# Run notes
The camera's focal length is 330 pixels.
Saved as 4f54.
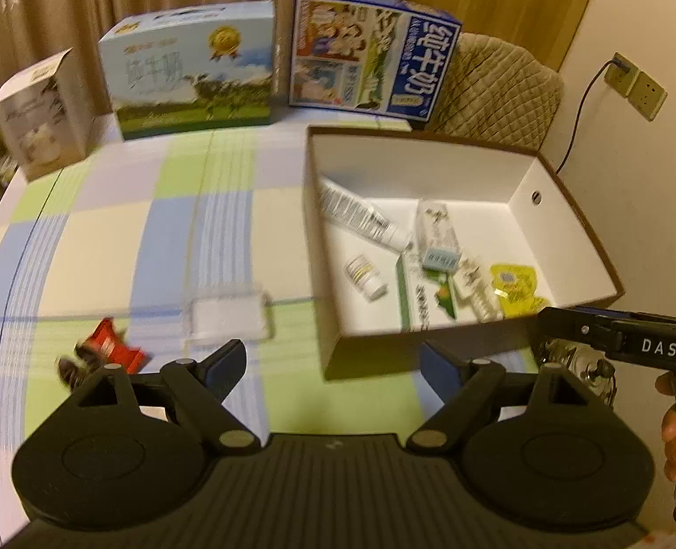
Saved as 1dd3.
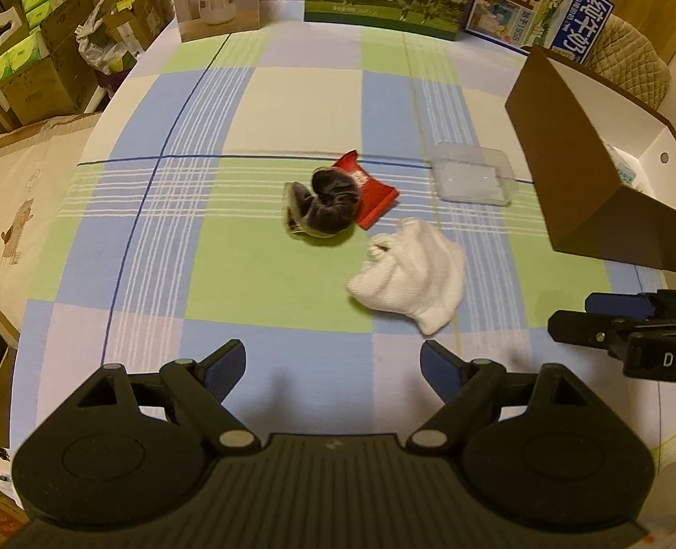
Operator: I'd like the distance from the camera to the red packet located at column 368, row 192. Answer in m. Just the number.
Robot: 0.278
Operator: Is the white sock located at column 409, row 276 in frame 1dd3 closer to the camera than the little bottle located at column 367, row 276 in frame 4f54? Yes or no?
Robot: yes
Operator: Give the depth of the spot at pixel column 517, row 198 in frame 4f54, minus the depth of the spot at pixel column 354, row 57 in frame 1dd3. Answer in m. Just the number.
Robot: 0.061
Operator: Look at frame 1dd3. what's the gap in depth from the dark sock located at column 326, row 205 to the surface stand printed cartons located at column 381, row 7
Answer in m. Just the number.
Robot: 0.140
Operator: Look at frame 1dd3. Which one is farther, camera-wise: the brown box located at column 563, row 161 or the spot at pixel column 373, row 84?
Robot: spot at pixel column 373, row 84
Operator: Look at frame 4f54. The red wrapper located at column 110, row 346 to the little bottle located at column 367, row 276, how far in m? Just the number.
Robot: 0.278
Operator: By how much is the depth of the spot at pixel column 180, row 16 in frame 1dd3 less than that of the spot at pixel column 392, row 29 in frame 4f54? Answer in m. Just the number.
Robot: 0.073
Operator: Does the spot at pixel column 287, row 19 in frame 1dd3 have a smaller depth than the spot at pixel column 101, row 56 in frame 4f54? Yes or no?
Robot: no
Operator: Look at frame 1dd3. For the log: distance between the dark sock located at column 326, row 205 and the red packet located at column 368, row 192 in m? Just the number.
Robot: 0.040
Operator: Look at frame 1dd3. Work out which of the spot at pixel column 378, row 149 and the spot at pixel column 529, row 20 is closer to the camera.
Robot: spot at pixel column 378, row 149
